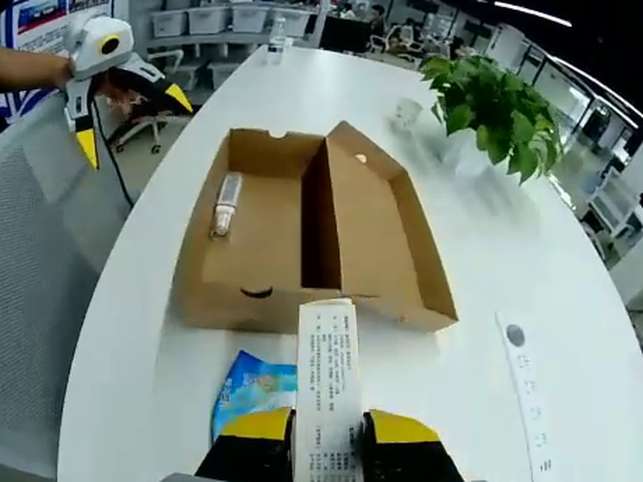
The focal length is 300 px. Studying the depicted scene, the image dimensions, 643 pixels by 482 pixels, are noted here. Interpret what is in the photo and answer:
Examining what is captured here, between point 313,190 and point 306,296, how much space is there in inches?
8.89

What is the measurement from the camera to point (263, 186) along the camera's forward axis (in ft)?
1.552

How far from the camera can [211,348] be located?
0.285m

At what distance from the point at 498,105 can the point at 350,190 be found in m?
0.399

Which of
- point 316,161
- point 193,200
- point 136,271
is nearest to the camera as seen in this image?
point 136,271

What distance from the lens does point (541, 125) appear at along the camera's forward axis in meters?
0.462

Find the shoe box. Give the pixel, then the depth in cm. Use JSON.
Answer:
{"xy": [311, 249], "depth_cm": 39.3}

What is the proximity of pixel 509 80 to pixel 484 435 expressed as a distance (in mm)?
631

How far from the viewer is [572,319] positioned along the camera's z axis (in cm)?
42.1

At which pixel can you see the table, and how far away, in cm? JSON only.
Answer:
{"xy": [524, 333], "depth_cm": 37.6}

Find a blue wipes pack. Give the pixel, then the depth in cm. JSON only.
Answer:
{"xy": [255, 393], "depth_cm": 23.6}

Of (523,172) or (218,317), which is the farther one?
(523,172)

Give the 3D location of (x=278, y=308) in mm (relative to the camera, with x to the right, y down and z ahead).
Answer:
(-40, 62, 268)

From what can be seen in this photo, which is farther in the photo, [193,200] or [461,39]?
[461,39]

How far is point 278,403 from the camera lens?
23.2 cm

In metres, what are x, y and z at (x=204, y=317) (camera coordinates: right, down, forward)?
(-0.120, 0.076, 0.279)

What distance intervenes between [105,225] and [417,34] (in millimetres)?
6148

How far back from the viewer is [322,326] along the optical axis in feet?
0.442

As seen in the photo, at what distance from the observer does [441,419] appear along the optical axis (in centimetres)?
27.1

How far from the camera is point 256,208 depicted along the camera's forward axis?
0.435 meters
